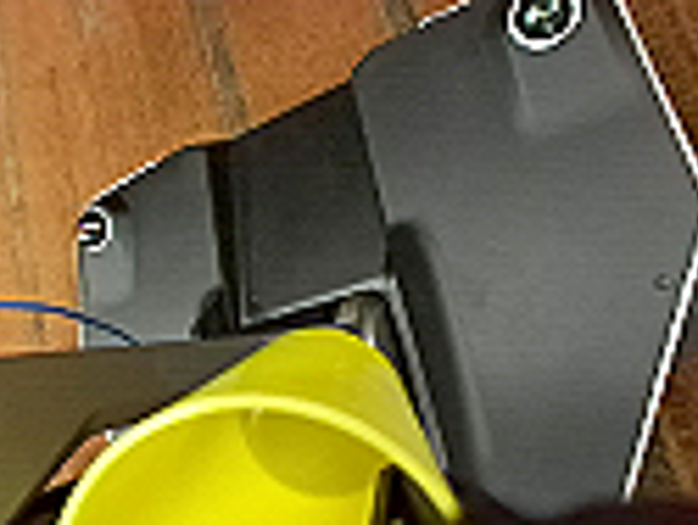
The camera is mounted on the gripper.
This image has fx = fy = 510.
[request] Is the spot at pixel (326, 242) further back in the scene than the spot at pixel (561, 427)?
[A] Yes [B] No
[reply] [A] Yes
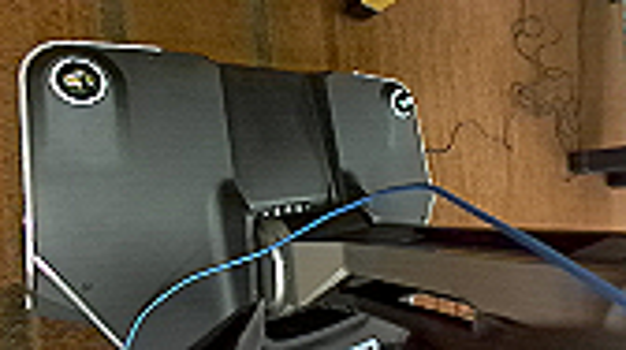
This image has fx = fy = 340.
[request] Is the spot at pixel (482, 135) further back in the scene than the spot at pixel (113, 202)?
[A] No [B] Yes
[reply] [B] Yes
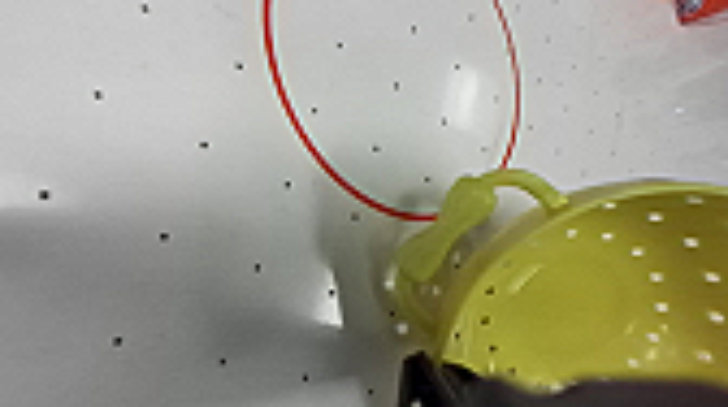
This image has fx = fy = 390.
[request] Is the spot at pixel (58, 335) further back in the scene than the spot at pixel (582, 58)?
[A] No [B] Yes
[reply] [A] No
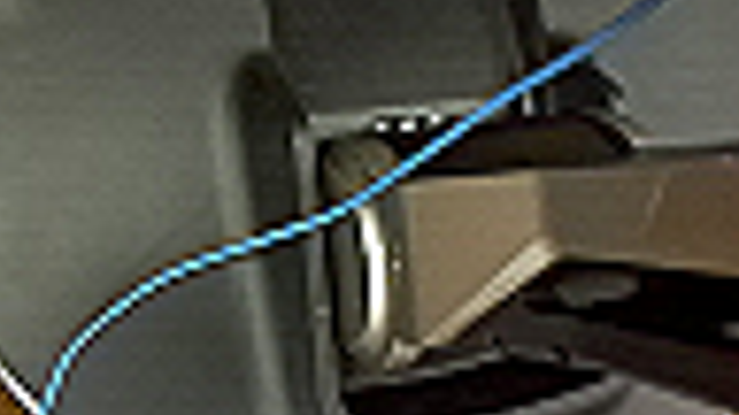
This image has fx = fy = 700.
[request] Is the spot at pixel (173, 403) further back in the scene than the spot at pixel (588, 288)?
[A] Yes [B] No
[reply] [A] Yes
